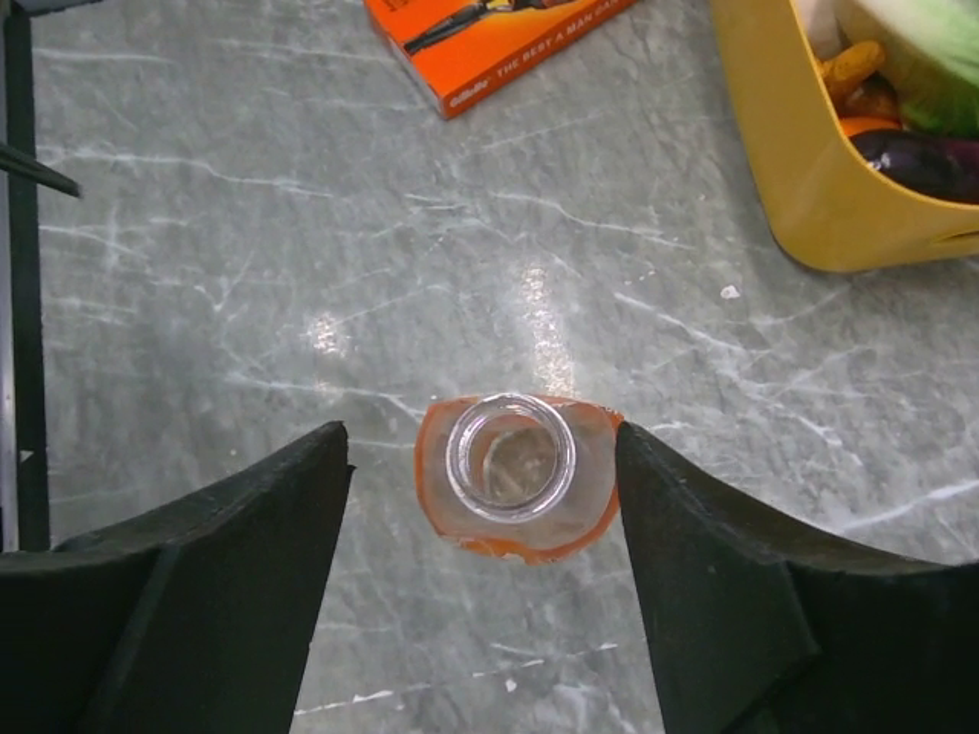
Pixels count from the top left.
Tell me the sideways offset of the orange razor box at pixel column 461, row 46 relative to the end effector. left by 2.3 centimetres
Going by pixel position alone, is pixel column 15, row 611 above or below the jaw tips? below
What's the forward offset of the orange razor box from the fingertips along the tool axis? ~32.5 centimetres
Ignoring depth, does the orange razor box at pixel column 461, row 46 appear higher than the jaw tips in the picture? yes
